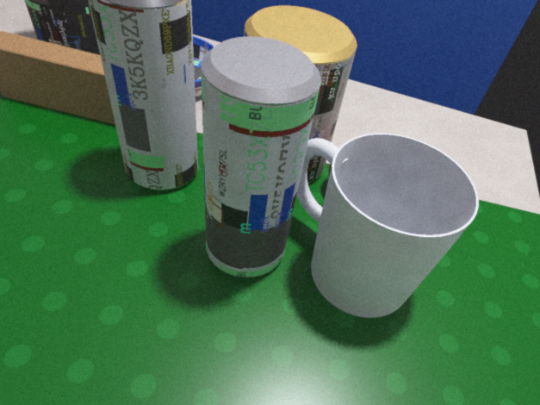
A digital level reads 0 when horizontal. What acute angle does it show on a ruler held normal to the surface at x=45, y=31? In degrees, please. 0 degrees.
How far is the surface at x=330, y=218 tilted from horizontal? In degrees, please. 87 degrees.
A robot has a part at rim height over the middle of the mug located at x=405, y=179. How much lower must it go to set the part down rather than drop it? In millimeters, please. 83 millimetres.
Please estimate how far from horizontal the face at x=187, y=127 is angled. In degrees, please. 90 degrees.
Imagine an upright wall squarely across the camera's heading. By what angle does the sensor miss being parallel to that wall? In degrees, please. 45 degrees.
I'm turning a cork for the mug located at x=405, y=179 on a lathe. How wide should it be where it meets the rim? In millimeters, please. 77 millimetres.
